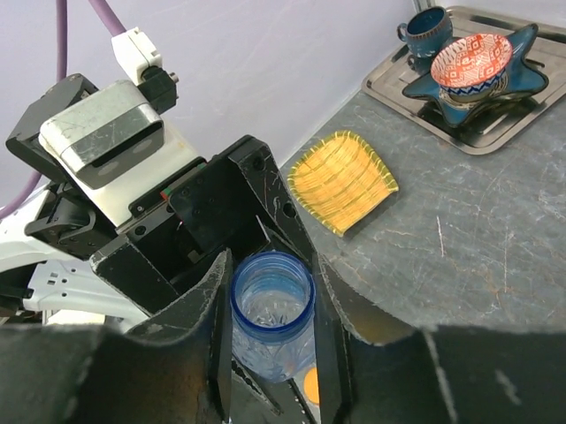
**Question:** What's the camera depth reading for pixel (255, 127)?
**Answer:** About 77.9 cm from the camera.

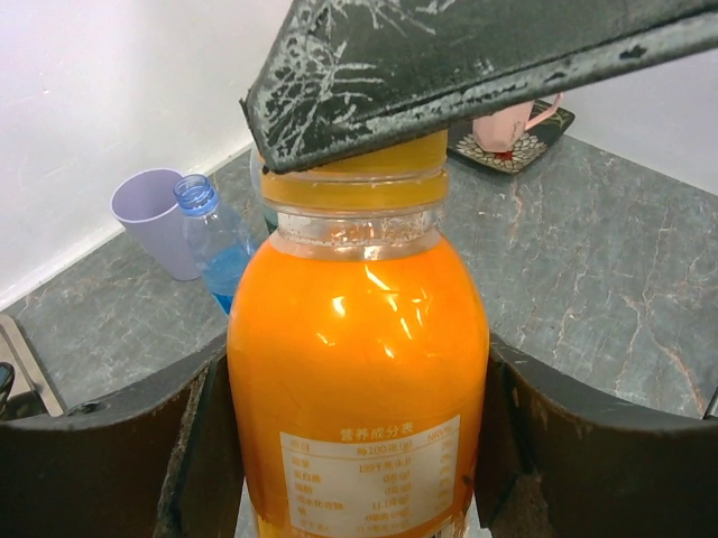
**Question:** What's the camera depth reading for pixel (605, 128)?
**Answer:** About 68.5 cm from the camera.

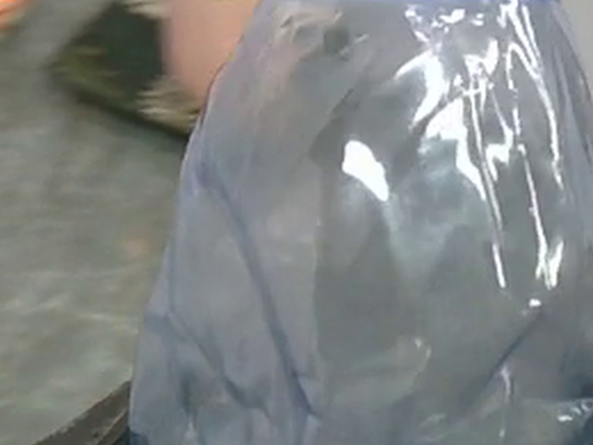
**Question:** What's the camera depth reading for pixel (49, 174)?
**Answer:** About 66.9 cm from the camera.

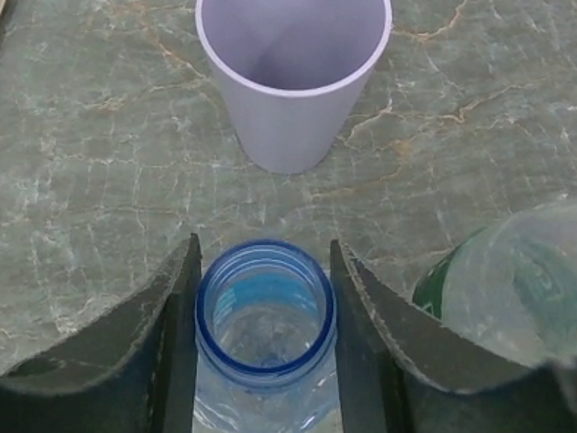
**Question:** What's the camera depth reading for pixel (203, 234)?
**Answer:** About 35.0 cm from the camera.

